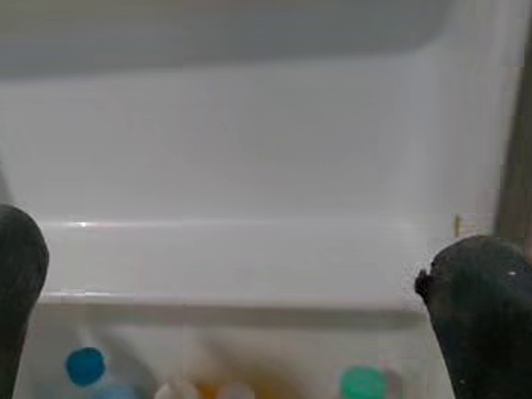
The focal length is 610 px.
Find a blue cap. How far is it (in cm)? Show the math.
Location: (86, 363)
Endpoints: (67, 372), (103, 360)
Size in pixels = sqrt((103 - 67)**2 + (372 - 360)**2) = 38 px
Actual size ~ 2.9 cm
Depth = focal length * actual size / size in pixels = 610 * 2.9 / 38 = 46.6 cm
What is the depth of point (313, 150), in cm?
30.5
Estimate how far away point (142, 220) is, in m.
0.356
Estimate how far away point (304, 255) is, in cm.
32.7
